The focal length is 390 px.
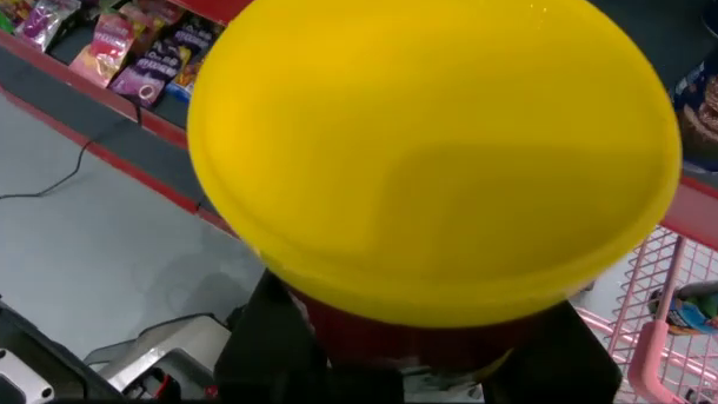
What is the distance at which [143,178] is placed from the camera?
119.8cm

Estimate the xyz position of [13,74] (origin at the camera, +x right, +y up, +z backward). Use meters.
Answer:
(-1.170, 0.431, -1.309)

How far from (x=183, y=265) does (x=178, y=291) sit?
7.6 cm

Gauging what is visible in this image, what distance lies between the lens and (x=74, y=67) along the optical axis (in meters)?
0.824

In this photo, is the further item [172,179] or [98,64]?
[172,179]

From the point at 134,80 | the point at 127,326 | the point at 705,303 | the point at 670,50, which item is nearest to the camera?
the point at 670,50

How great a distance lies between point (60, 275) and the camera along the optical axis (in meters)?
1.157

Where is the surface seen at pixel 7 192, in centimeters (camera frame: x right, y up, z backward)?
(-112.5, 3.1, -123.7)

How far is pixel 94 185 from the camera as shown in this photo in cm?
124.5

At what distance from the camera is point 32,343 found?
35.5cm

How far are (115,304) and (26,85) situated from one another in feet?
2.683

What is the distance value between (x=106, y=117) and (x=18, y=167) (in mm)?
341

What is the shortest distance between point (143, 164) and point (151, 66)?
0.464 metres

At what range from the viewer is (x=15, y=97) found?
1282mm

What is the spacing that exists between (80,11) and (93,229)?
0.645 m

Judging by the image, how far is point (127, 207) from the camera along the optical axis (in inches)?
47.86

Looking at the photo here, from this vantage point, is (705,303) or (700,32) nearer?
(700,32)

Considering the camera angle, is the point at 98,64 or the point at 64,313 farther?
the point at 64,313

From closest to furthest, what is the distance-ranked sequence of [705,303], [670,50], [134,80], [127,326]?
1. [670,50]
2. [705,303]
3. [134,80]
4. [127,326]

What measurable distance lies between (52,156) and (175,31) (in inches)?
30.01

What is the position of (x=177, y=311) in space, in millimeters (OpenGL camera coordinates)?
(-527, -317, -1115)

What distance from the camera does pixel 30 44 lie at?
2.735ft

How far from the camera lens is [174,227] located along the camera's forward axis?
3.895 ft
